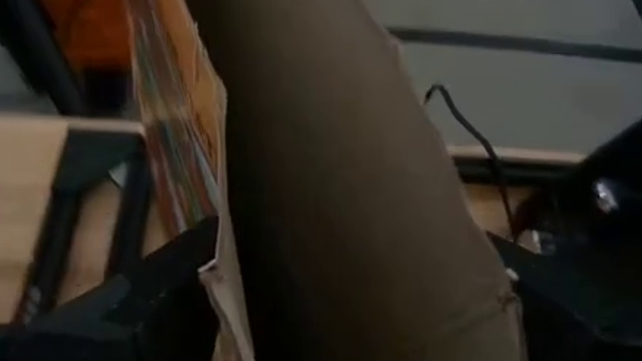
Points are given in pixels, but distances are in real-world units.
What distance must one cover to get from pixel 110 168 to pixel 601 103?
1.901 meters

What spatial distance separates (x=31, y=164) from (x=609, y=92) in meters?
2.005

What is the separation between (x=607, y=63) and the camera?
6.299 feet

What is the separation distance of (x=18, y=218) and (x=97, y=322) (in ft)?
1.211

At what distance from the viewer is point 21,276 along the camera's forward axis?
0.342 m

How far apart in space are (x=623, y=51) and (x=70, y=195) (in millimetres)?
2213

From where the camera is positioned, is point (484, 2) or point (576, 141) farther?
point (484, 2)

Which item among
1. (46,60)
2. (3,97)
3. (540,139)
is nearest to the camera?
(46,60)

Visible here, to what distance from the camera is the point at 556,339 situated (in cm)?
6.7

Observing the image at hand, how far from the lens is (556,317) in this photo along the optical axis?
67 millimetres

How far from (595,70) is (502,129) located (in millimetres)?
548

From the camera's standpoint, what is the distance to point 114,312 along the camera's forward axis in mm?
62

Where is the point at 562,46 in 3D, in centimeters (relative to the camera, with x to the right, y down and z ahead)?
(97.0, -54.4, 193.1)

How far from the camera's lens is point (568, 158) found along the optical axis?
45.7cm

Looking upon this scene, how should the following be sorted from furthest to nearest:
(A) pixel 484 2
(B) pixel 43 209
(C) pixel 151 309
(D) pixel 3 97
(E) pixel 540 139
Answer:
(A) pixel 484 2
(E) pixel 540 139
(D) pixel 3 97
(B) pixel 43 209
(C) pixel 151 309

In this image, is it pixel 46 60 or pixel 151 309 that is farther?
pixel 46 60

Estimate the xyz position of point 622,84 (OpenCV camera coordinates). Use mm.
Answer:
(1167, -377, 1876)

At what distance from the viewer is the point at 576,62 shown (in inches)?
74.80

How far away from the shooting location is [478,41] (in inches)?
73.80

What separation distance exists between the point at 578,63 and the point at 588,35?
18.4 cm

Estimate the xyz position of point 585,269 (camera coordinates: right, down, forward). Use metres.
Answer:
(0.188, 0.063, 0.350)

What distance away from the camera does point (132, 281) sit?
7.1 centimetres
